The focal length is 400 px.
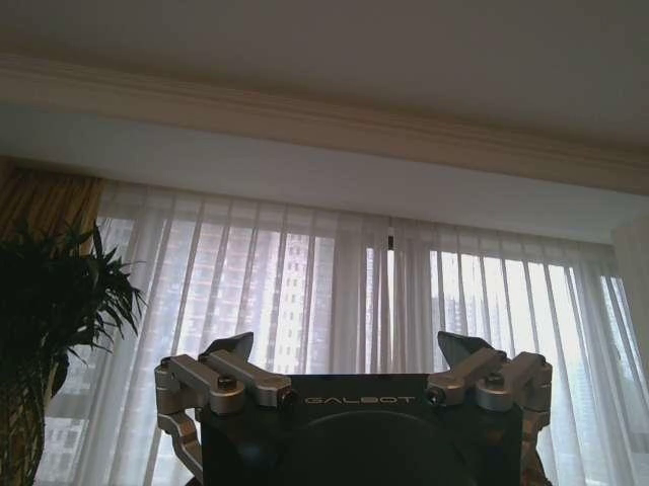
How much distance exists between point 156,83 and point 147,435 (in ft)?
5.97

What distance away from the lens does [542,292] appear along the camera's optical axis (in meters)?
2.86

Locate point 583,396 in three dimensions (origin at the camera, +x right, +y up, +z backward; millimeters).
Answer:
(1690, -987, -2609)

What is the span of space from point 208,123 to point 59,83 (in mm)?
690

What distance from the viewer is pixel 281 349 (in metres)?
2.41

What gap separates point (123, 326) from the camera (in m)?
2.32

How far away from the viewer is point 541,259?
2.96 metres

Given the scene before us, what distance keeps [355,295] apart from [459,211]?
0.86 m

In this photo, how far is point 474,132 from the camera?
2.08 meters

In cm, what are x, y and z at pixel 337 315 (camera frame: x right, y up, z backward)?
(6.7, -43.7, -254.9)

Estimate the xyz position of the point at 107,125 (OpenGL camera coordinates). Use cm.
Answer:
(-104.0, 58.0, -188.7)

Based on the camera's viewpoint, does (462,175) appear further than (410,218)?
No

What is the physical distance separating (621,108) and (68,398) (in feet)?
10.52

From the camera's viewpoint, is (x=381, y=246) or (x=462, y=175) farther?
(x=381, y=246)

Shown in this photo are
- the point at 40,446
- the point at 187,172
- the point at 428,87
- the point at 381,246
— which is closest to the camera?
the point at 40,446

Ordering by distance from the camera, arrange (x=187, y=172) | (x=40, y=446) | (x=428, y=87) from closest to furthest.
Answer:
(x=40, y=446) < (x=428, y=87) < (x=187, y=172)

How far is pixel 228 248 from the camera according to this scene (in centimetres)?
259.3

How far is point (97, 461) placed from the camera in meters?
2.08

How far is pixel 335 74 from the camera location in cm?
181.6

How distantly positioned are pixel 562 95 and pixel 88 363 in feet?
9.28

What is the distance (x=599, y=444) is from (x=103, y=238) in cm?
338.4

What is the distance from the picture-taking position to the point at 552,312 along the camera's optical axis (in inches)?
110.43

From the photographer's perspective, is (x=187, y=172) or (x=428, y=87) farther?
(x=187, y=172)
